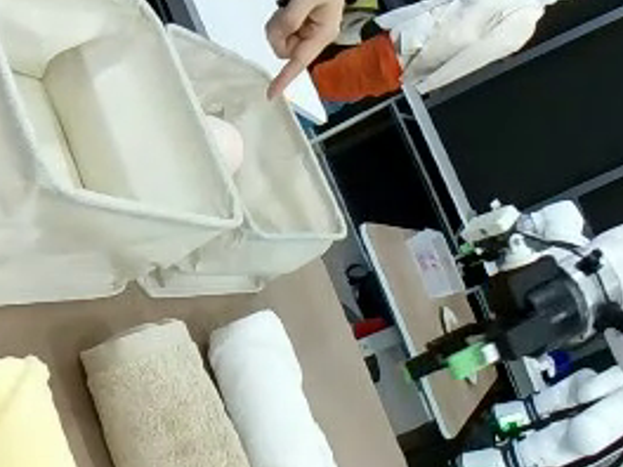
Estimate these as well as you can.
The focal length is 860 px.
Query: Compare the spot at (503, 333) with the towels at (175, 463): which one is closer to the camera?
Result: the towels at (175, 463)
